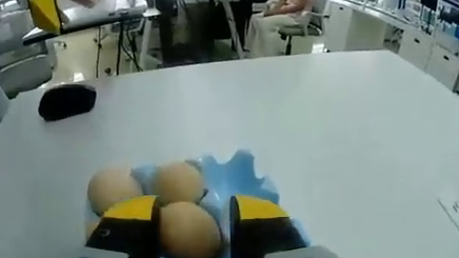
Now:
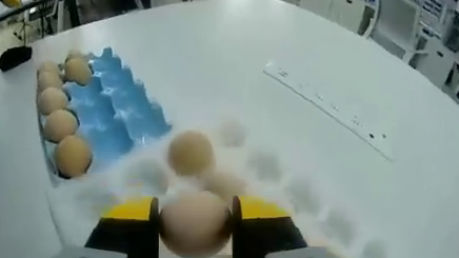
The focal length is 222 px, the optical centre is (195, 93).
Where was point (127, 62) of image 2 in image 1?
[274, 179]
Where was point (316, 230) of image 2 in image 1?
out of view
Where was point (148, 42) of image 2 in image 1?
[299, 130]
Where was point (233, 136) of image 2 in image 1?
out of view
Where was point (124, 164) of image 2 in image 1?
out of view
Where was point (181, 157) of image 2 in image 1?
out of view
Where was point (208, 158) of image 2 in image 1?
out of view
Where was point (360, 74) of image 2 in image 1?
out of view
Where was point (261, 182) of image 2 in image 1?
out of view
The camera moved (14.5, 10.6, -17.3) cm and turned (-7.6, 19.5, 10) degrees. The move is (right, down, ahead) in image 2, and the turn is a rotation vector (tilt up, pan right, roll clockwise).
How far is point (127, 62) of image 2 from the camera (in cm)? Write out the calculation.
In image 1: (274, 179)
Lens distortion: too large to triangulate
Depth ≈ 40.2 cm
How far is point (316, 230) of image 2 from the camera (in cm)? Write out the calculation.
In image 1: out of view, so can't triangulate
Depth ≈ 14.6 cm
